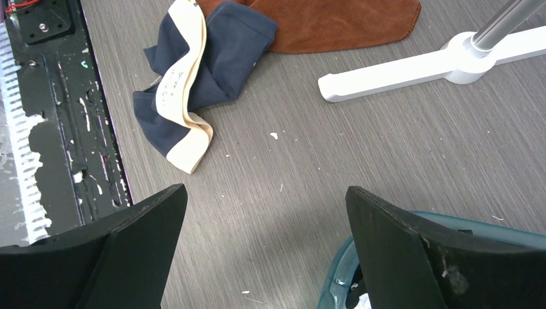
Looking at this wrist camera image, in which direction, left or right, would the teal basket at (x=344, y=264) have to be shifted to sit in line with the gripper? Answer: Left.
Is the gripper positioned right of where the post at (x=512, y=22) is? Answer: Nope.
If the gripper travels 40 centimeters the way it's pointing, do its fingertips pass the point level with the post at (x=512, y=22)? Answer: Yep.
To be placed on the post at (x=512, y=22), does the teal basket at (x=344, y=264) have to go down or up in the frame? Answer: Up.
